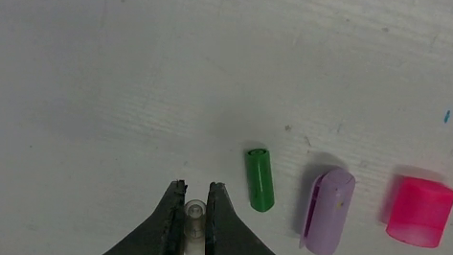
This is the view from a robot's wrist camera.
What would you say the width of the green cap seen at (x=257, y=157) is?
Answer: 0.012m
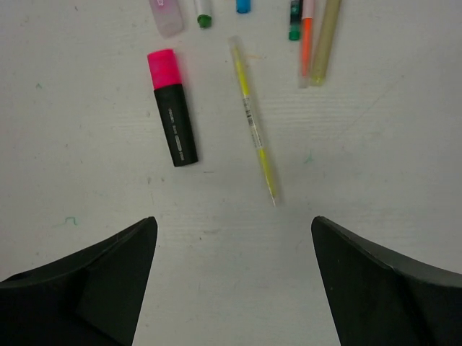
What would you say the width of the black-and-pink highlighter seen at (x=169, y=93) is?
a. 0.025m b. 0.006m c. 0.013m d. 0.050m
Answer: a. 0.025m
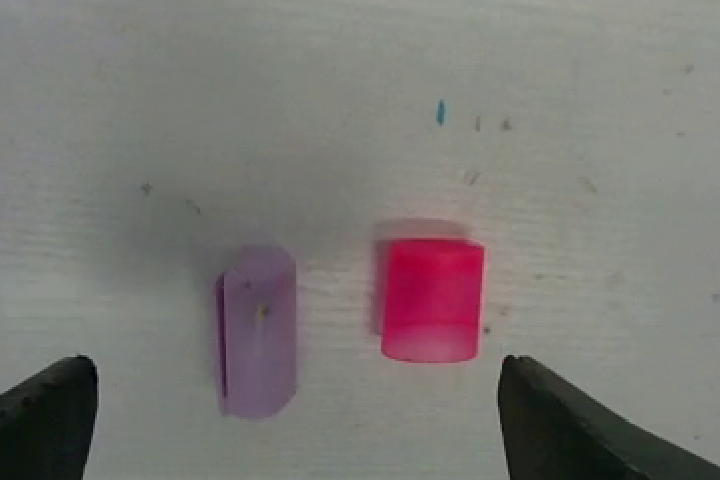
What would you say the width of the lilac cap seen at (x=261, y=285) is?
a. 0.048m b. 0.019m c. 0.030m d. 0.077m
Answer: b. 0.019m
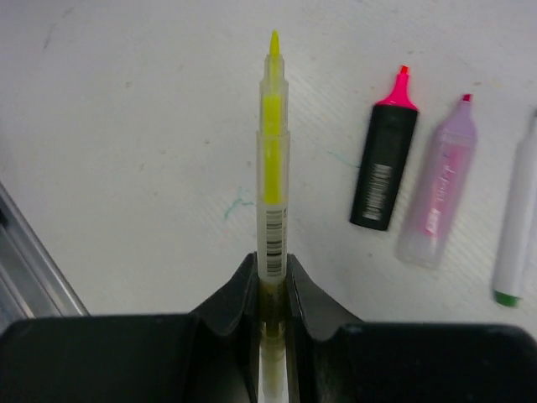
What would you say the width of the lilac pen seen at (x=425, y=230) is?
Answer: 0.023m
